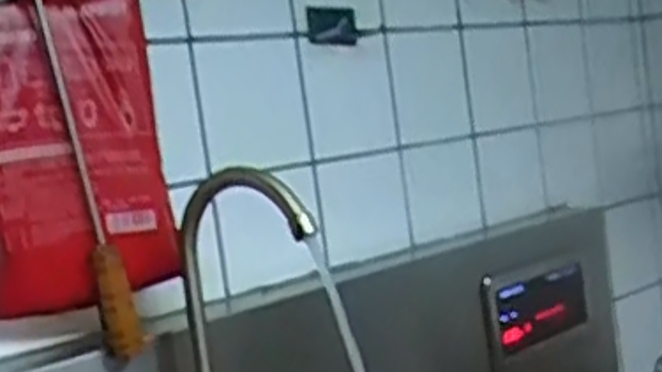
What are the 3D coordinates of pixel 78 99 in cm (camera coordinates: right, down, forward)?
(-21.0, -7.2, 83.3)

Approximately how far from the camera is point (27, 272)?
0.82m

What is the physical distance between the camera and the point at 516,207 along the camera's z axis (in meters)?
1.22

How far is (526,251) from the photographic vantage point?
121.3 centimetres

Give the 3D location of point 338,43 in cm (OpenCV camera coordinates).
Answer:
(0.8, -14.9, 103.9)

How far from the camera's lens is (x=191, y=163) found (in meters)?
1.02

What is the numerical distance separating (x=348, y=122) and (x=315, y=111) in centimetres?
5.9

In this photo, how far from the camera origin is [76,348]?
0.88 meters

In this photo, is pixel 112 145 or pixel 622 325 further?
pixel 622 325

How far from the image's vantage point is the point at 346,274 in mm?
1076

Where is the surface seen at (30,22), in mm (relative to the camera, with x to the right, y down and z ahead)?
(-241, -132, 809)

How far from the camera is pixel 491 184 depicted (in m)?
1.20

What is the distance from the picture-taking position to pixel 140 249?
863 mm

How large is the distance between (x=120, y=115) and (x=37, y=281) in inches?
6.12

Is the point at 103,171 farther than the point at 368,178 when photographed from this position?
No

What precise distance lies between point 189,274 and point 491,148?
444 mm

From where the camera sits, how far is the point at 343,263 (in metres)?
1.08

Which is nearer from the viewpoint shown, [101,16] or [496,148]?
[101,16]

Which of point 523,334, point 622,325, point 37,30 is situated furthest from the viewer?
point 622,325

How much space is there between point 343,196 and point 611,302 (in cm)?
51.7

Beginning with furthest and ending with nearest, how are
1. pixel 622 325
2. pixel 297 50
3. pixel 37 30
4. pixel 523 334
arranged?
pixel 622 325, pixel 523 334, pixel 297 50, pixel 37 30

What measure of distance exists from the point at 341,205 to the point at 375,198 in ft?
0.14

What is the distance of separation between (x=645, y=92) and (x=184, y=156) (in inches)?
23.76
